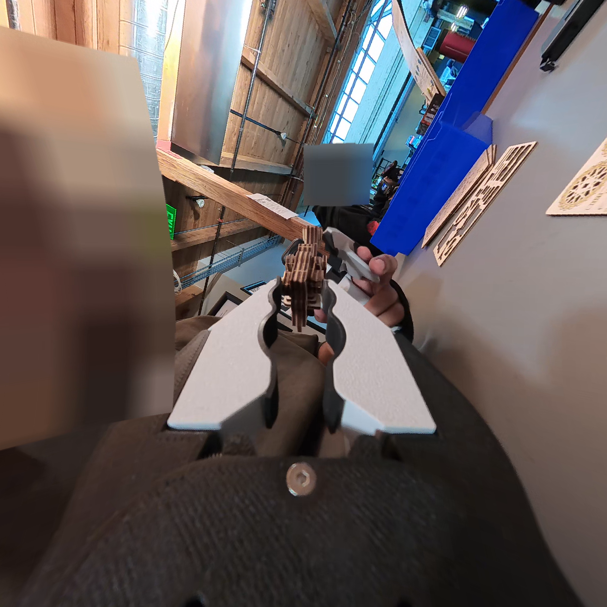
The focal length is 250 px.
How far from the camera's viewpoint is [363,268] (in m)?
0.23

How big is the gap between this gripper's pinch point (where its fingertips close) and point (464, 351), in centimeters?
15.6

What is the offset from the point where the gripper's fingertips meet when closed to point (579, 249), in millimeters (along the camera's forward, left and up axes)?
(2, -168, 18)

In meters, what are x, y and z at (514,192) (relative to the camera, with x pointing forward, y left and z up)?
(0.274, -0.227, 0.119)

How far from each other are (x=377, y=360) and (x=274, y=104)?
581.9cm

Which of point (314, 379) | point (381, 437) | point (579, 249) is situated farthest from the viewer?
point (314, 379)

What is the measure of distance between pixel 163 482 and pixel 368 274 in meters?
0.21

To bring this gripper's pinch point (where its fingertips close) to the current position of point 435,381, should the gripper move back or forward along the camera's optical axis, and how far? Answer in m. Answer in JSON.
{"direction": "back", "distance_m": 0.077}

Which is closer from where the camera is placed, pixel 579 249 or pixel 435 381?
pixel 435 381

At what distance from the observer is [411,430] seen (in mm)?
63

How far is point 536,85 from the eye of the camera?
38.8 centimetres

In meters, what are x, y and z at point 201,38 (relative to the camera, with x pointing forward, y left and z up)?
(2.035, 0.812, 2.116)

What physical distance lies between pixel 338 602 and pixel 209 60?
9.802 ft

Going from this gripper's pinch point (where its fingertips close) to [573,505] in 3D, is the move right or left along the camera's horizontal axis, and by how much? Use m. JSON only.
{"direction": "right", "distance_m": 0.102}

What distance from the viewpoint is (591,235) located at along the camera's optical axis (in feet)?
0.50

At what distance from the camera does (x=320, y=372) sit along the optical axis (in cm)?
35.2

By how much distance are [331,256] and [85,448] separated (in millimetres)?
284

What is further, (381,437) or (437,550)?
(381,437)

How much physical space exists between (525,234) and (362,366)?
230mm

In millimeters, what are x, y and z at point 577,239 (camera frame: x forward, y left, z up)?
(159, -172, 40)

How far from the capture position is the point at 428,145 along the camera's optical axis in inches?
18.24

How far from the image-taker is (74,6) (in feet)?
6.14

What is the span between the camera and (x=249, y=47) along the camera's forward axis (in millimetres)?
3125

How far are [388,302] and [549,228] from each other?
13.0 cm

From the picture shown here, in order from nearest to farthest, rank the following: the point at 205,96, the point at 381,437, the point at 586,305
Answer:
the point at 381,437 → the point at 586,305 → the point at 205,96

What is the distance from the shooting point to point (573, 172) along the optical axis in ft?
0.65
